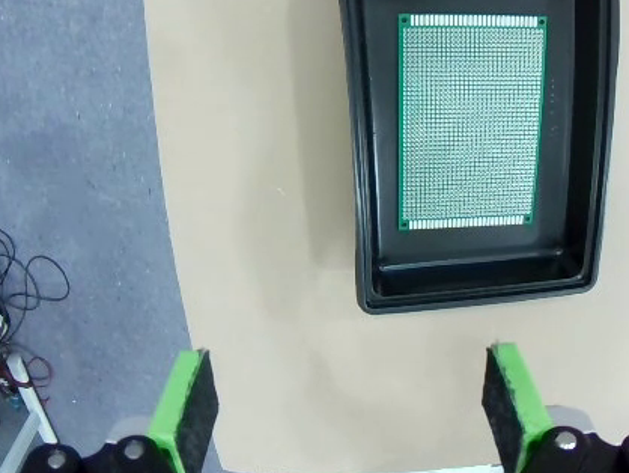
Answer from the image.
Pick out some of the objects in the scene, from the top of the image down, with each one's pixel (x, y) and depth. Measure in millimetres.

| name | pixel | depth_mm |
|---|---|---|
| green perforated circuit board | [471, 91] | 278 |
| white pipe | [15, 363] | 1429 |

